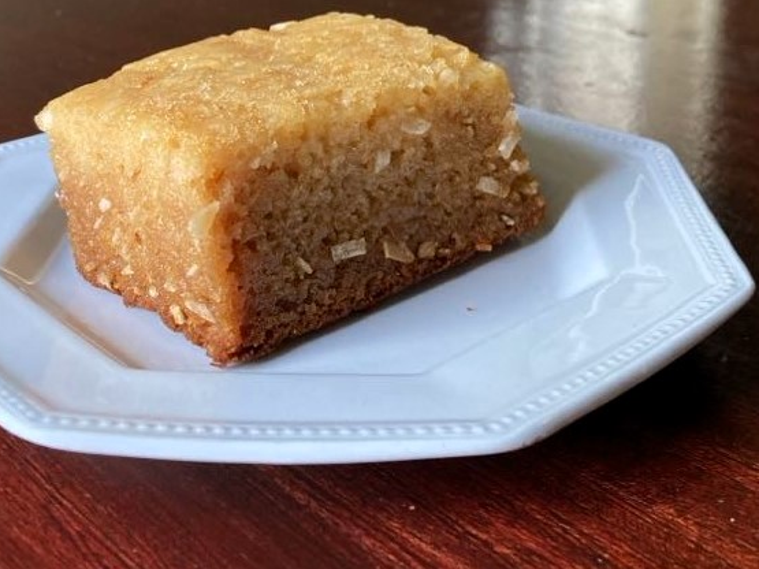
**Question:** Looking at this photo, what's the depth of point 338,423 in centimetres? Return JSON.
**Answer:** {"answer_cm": 26.9}

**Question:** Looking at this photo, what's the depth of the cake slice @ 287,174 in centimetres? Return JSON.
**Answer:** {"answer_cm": 30.4}

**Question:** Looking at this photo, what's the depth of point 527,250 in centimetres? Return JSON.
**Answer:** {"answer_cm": 33.8}

